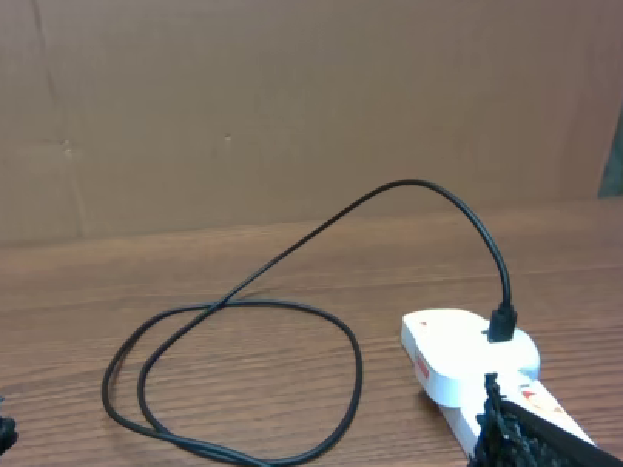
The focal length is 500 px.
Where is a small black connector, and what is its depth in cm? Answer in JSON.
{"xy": [503, 315], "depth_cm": 29.9}
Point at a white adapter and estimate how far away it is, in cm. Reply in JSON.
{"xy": [452, 352], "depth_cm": 30.8}
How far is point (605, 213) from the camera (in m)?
0.597
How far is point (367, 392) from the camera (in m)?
0.357
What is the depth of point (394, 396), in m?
0.351
